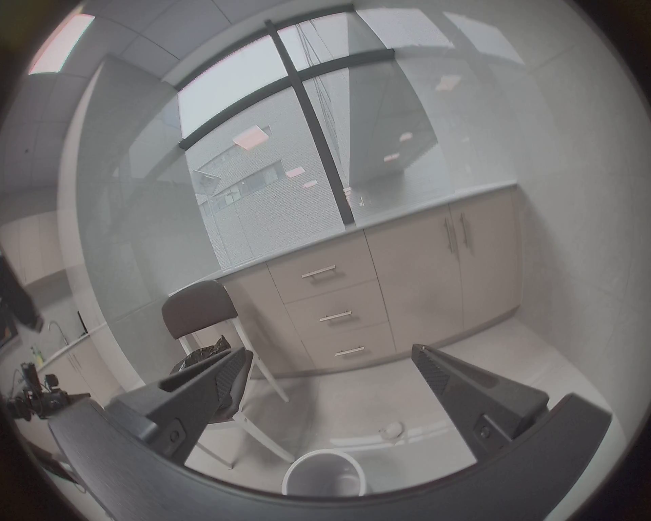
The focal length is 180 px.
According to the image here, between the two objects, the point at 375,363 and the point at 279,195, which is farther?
the point at 279,195

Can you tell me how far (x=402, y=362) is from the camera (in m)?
0.86

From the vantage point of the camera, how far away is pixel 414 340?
780 millimetres

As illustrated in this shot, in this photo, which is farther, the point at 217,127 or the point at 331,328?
the point at 217,127

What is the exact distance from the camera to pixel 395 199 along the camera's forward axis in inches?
42.40

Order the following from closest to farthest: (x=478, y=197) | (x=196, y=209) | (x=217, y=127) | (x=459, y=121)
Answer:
(x=478, y=197) → (x=459, y=121) → (x=217, y=127) → (x=196, y=209)

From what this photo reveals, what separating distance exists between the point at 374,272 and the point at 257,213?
96.6 cm

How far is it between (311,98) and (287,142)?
0.36 metres

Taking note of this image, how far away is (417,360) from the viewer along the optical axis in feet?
0.27

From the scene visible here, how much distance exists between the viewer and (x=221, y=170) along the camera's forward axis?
1.18 meters

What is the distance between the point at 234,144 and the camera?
1099mm

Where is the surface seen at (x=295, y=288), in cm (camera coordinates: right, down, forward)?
(-13.6, 12.1, 78.0)

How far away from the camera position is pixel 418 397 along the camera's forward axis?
24.54 inches

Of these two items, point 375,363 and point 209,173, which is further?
point 209,173

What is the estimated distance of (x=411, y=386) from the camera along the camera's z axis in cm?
69.5

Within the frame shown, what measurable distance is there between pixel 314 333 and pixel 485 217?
0.96 meters

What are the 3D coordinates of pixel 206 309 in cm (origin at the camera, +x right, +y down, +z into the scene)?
(-52.5, 21.4, 67.0)

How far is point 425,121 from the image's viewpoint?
3.077ft

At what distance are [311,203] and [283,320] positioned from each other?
746 mm

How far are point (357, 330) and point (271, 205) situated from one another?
0.99 metres

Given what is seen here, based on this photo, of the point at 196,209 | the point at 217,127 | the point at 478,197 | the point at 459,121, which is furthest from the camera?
the point at 196,209

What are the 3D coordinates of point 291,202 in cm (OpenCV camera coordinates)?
(-23.6, -40.1, 115.9)

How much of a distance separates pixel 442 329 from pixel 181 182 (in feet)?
6.98
